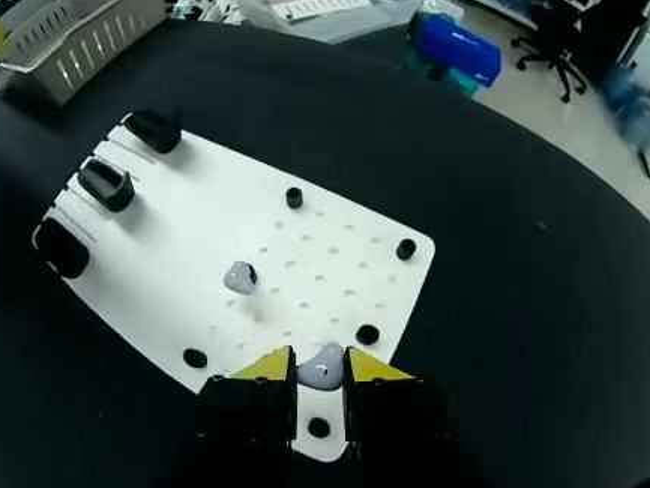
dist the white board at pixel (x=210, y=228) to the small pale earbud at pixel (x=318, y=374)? about 13.1 cm
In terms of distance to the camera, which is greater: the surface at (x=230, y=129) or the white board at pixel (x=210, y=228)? the surface at (x=230, y=129)
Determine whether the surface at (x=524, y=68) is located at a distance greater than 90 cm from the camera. yes
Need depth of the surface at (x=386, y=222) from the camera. about 21.1 cm
